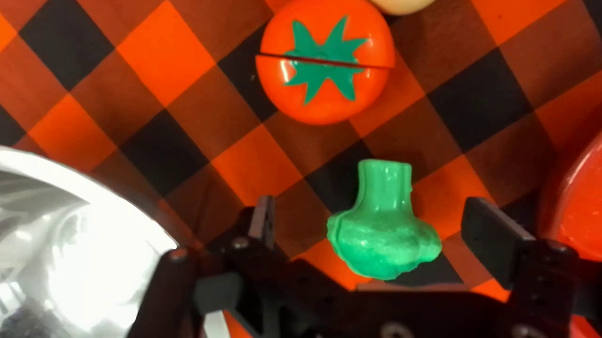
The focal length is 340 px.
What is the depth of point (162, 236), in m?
0.135
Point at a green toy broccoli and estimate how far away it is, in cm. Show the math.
Location: (386, 234)
Endpoints: (358, 174), (398, 275)
Apparent size = √((398 − 358)² + (275 − 174)²) = 109 px
Real size ≈ 5.3 cm
Distance = focal length × real size / apparent size = 340 × 5.3 / 109 = 16.5 cm
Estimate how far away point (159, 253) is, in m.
0.138
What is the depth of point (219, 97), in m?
0.190
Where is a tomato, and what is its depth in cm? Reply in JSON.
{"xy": [325, 61], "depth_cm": 13.7}
